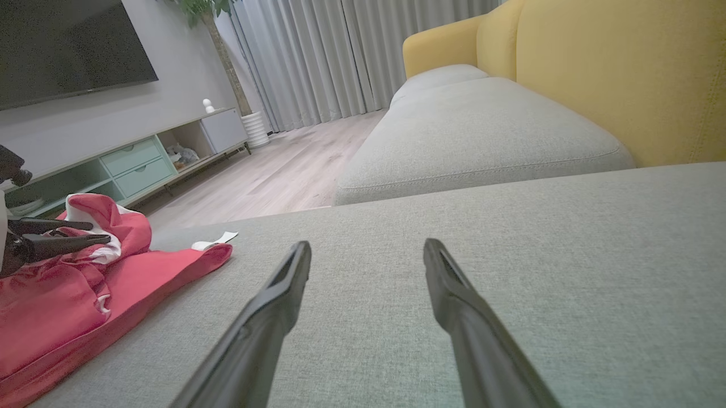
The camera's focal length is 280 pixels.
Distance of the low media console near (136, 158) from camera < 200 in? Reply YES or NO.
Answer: YES
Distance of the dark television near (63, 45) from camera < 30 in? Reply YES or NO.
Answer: NO
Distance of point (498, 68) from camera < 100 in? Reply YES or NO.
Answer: YES
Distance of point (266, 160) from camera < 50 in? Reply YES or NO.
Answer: NO
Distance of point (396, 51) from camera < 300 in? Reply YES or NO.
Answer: YES
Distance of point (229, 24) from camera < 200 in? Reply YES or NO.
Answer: YES
